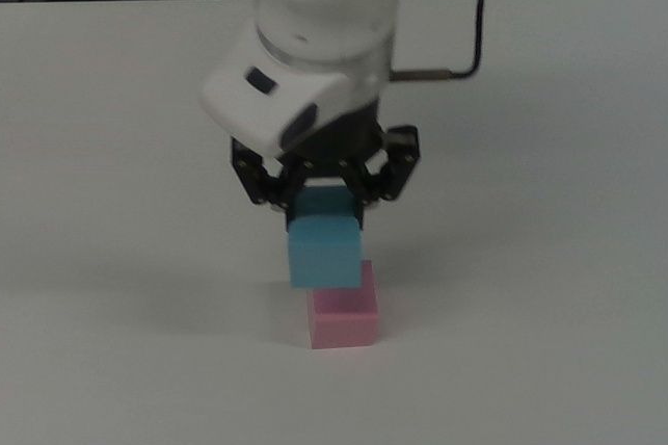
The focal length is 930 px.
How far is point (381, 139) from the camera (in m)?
0.671
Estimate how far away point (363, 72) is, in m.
0.563
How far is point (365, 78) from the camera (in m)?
0.569
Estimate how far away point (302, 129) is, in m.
0.572
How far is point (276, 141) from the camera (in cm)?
56.2
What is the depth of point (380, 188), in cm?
71.9
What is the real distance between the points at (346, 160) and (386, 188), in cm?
5.6
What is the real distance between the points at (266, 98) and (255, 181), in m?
0.146
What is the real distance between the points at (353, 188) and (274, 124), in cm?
16.1
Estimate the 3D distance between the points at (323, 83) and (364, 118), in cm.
7.1
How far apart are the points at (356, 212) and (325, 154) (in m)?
0.116
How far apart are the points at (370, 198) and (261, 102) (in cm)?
18.6
